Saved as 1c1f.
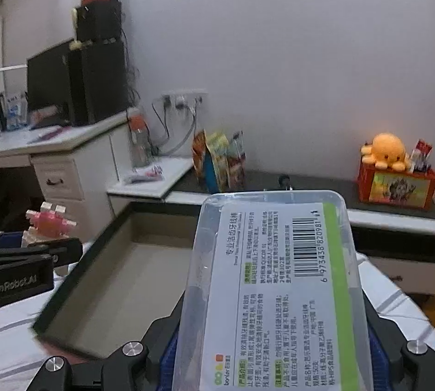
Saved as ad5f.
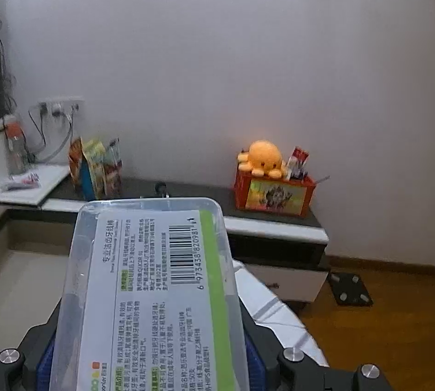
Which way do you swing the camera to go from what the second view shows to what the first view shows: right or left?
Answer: left
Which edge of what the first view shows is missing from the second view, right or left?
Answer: left
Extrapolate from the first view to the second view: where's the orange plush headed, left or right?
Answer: left
